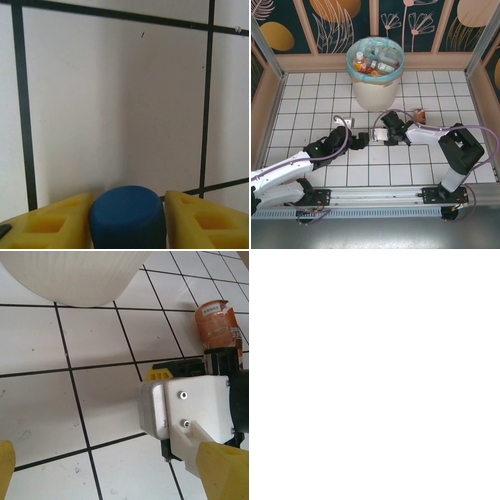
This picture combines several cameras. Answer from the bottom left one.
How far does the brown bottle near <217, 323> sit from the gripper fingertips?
roughly 327 millimeters
